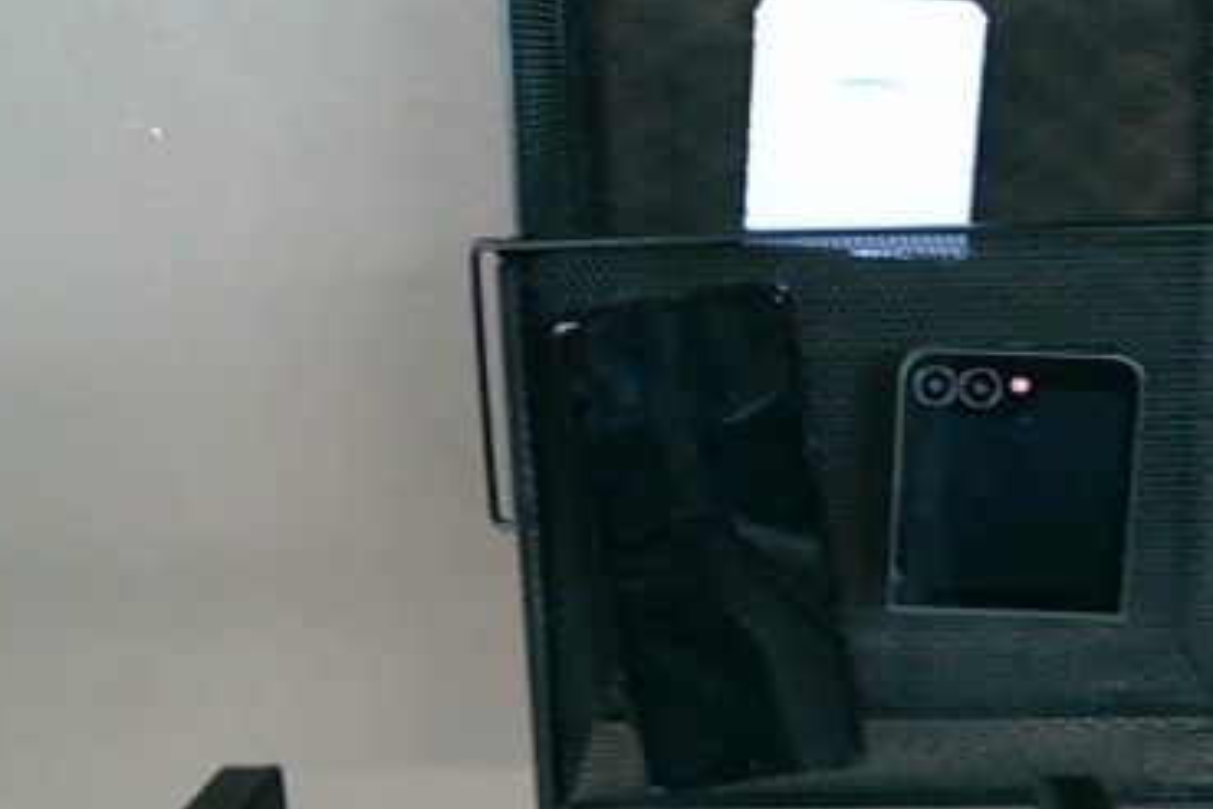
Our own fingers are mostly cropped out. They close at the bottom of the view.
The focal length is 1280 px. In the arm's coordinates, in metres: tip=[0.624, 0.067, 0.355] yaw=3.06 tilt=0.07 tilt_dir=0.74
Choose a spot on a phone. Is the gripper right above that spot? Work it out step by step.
Phone: at (1017, 439)
Going straight down, the gripper lands at: (748, 422)
Offset right in the picture ≈ 0.080 m
Offset up in the picture ≈ -0.006 m
Picture right, in the arm's axes = (cos(yaw), sin(yaw)) = (cos(3.06), sin(3.06)) = (-0.997, 0.082)
Picture up, in the arm's axes = (-sin(yaw), cos(yaw)) = (-0.082, -0.997)
Move = offset right · picture right + offset up · picture up = 0.080 · (-0.997, 0.082) + (-0.006) · (-0.082, -0.997) = (-0.079, 0.013) m
Target = tip + move = (0.624, 0.067) + (-0.079, 0.013) = (0.545, 0.080) m
Distance to move = √((-0.079)² + 0.013²) = 0.080 m
Lined up (within 0.02 m)? 0.080 ≥ 0.02, so no
